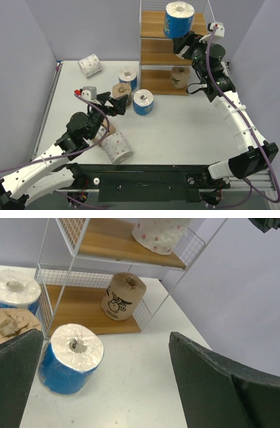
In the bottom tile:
| the blue roll at (71, 359) offset from gripper (L/R) | 6.9cm to the left. |
| the brown roll at (6, 329) side relative to gripper (left/right) | Left. |
| TCP to the blue roll at (71, 359) along tool axis | 10.0cm. |
